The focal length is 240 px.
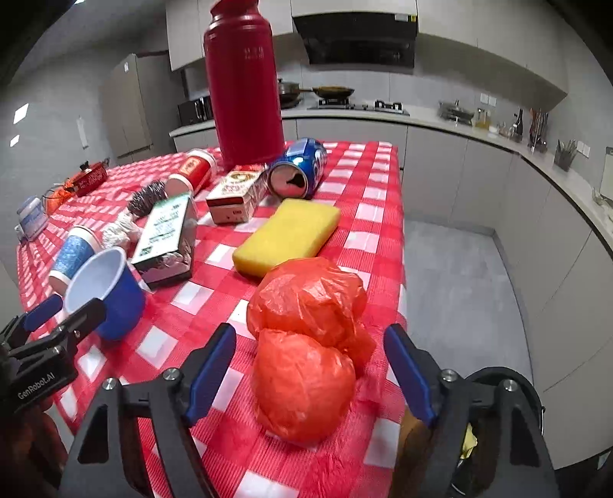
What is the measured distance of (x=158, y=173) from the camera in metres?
0.498

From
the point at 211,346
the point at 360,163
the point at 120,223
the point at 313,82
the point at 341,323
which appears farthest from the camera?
the point at 313,82

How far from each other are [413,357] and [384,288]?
0.102 meters

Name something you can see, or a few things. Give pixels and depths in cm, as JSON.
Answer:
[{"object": "dark bin", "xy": [490, 377], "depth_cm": 27.8}]

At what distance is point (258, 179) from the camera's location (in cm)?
28.6

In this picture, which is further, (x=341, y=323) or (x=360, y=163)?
(x=360, y=163)

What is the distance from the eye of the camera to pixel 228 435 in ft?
0.349

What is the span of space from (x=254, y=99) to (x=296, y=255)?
0.312m

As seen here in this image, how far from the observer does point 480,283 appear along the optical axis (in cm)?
121.9

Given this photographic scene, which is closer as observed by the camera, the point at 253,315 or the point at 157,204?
the point at 253,315

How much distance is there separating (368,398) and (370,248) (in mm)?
137

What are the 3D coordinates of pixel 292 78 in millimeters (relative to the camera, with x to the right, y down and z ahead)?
(-144, -1665, 1624)

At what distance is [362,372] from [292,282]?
0.235 feet

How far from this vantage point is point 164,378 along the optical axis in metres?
0.066

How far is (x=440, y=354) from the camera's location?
0.947 meters

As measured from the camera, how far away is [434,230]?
162.0cm

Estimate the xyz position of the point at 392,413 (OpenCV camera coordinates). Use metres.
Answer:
(0.050, 0.090, 0.114)

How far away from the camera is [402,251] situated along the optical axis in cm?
21.8
